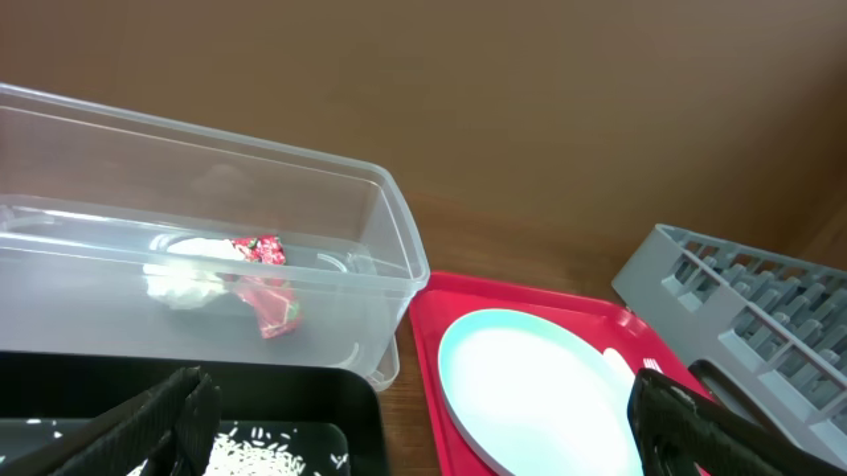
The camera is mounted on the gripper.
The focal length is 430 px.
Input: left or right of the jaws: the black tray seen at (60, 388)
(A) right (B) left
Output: (B)
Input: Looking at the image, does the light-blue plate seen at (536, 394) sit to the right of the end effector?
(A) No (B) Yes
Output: (B)
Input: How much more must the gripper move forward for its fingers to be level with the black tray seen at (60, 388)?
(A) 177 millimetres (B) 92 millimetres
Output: (B)
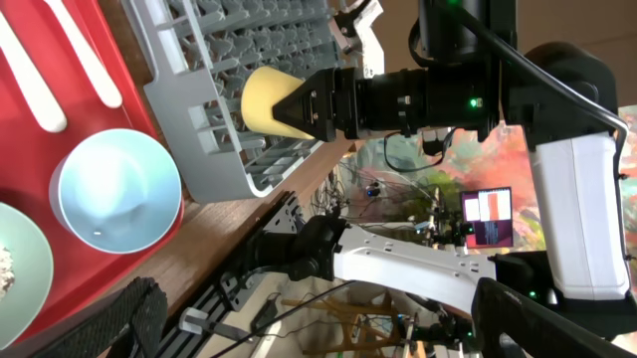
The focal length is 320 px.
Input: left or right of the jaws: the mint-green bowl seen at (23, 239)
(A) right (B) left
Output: (B)
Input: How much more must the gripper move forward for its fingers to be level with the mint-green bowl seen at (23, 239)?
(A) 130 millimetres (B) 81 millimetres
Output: (A)
